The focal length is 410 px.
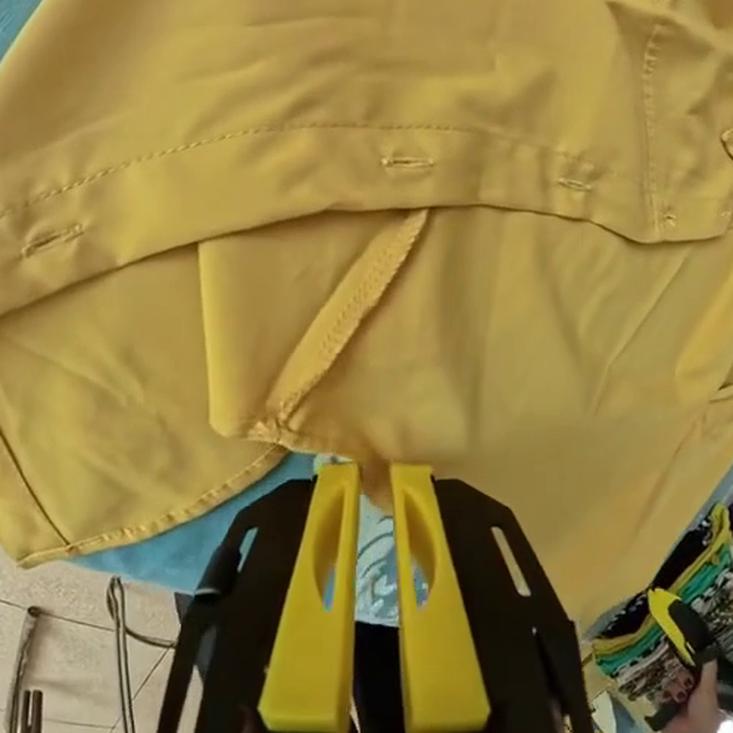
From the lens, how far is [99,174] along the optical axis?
97 mm

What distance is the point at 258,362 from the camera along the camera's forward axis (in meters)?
0.13

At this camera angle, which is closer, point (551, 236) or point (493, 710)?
point (493, 710)

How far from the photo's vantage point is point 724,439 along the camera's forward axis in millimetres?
352

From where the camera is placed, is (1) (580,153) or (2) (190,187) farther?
(1) (580,153)

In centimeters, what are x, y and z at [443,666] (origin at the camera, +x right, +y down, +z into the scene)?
(1.4, 5.1, 5.7)

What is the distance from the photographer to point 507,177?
0.480 feet

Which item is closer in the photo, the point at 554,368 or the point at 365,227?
the point at 365,227

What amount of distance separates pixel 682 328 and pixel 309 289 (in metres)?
0.24

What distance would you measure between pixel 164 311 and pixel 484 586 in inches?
4.48

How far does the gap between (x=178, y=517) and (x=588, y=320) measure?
7.87 inches

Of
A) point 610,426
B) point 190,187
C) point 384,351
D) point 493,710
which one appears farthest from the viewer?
point 610,426

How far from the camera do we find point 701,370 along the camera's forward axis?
25.9cm

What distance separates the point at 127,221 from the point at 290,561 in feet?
0.33

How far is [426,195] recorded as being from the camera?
5.40 inches

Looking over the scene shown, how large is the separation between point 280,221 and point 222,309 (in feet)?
0.10

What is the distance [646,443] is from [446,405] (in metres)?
0.20

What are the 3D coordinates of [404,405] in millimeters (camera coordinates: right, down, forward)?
(14, 15, 157)

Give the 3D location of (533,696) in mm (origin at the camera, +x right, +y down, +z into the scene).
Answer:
(29, 53, 50)

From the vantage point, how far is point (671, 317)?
0.722 ft

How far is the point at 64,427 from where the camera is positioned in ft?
0.36

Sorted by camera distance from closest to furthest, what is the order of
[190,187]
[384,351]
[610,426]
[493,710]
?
[493,710] → [190,187] → [384,351] → [610,426]

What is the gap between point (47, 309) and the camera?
3.98 inches
